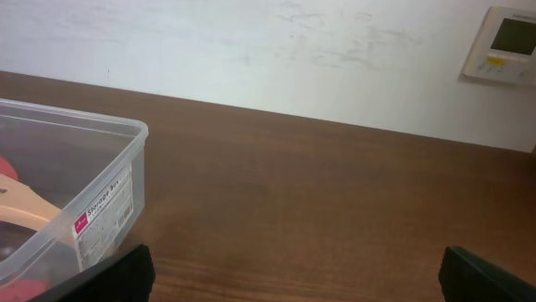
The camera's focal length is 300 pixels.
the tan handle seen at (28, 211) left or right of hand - Left
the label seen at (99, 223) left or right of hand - Left
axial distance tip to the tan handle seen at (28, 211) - 13.9cm
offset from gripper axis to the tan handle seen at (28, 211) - 23.1cm left; 8.5cm down
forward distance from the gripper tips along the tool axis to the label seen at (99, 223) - 11.5cm
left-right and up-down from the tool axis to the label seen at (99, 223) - 15.3cm left; 7.9cm down
